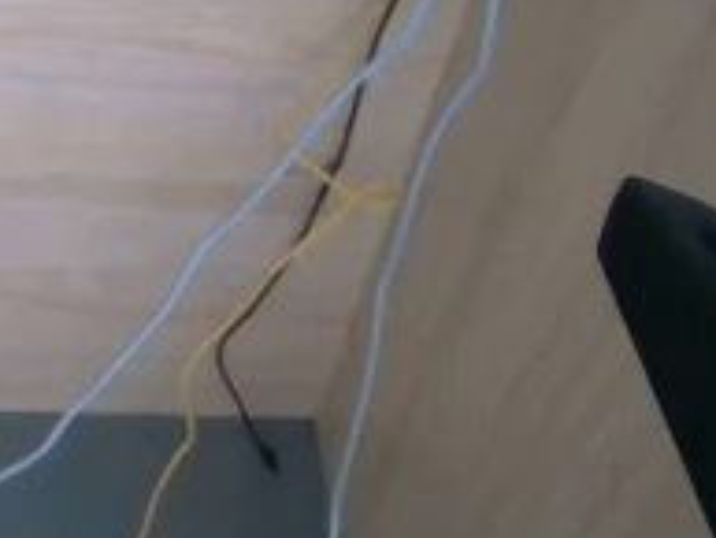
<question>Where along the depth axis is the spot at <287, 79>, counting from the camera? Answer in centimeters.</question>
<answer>About 96.7 centimeters.</answer>
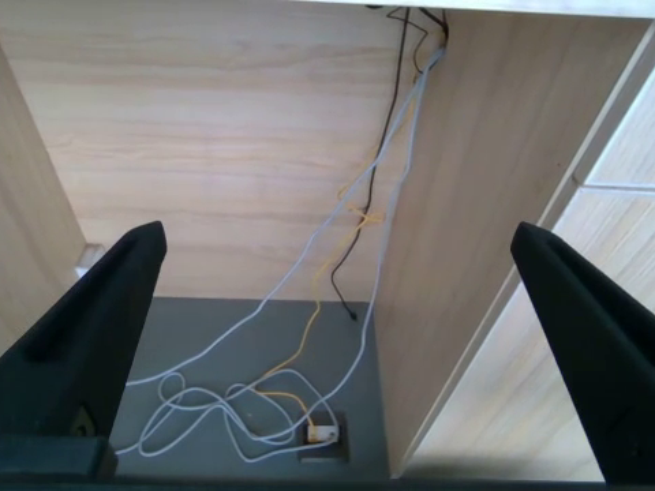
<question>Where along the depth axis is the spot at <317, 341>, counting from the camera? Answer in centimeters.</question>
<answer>About 115.5 centimeters.</answer>
